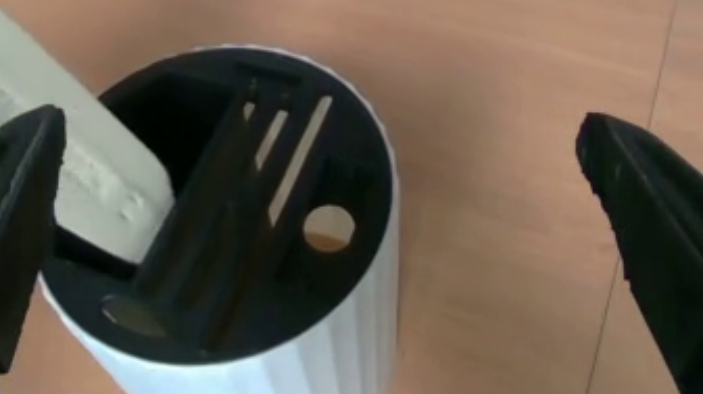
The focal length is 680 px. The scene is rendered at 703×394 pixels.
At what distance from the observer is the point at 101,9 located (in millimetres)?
626

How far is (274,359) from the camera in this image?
0.244 m

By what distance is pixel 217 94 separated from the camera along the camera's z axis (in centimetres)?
30.1

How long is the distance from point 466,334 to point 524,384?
1.74 inches

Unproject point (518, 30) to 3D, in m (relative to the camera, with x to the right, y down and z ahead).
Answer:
(0.139, -0.142, 0.585)

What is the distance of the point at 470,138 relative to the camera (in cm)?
53.0

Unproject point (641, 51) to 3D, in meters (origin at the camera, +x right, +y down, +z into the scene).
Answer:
(0.232, -0.119, 0.569)

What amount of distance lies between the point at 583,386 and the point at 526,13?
0.315m

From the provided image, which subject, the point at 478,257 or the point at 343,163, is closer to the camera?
the point at 343,163

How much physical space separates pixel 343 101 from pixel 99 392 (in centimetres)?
27.1

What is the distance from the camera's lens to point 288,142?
283mm

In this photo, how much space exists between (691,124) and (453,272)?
0.220 m

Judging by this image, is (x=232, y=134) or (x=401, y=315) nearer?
(x=232, y=134)

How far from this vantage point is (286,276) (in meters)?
0.253

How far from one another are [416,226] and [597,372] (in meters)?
0.144

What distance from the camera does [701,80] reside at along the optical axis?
0.554 m

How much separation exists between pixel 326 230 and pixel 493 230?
0.814 feet

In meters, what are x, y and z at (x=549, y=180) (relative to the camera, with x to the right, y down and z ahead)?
(0.140, -0.013, 0.509)

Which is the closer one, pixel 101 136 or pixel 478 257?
pixel 101 136

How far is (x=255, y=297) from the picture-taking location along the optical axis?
0.818 ft

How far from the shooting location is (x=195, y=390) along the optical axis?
10.01 inches
